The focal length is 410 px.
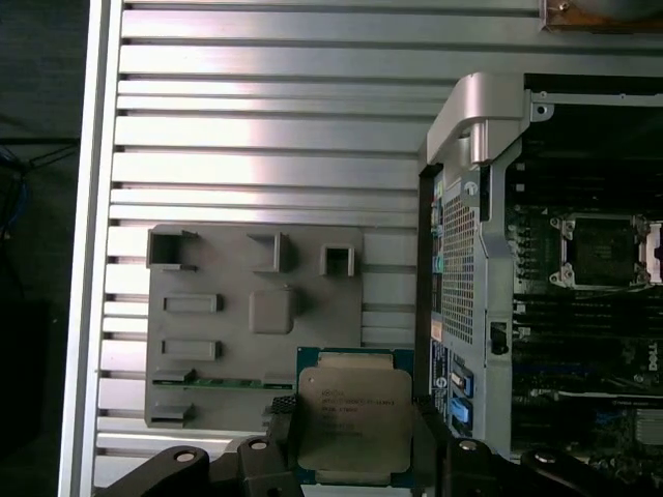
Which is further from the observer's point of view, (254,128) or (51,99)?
(51,99)

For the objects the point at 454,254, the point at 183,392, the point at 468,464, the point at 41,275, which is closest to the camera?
the point at 468,464

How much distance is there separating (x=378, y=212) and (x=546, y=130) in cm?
16.9

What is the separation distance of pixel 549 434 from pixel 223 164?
1.385 feet

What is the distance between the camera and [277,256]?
0.38 metres

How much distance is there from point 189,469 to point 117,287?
1.264 feet

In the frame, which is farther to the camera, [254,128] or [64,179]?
[64,179]

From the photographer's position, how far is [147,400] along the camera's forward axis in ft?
1.36

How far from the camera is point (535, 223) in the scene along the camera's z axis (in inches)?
15.67

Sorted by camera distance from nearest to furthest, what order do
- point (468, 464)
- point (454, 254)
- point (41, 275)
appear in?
point (468, 464)
point (454, 254)
point (41, 275)

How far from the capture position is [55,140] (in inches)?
44.50

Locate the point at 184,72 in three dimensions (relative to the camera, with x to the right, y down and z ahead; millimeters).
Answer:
(-157, -195, 444)

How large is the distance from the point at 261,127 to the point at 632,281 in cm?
40.2

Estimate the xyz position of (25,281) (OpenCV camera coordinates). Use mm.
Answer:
(-966, 90, 1291)

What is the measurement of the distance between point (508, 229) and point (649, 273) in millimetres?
139

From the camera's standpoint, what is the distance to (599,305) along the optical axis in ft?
1.30

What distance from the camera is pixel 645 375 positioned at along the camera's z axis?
1.288ft

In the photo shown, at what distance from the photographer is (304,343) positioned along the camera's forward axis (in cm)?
41.6

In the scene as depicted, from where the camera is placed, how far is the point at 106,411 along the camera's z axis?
42.6cm

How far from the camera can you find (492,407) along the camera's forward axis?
0.25 metres

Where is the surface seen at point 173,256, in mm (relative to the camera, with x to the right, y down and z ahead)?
(-161, 4, 424)

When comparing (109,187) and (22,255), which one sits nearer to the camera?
(109,187)

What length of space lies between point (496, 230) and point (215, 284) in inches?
10.89
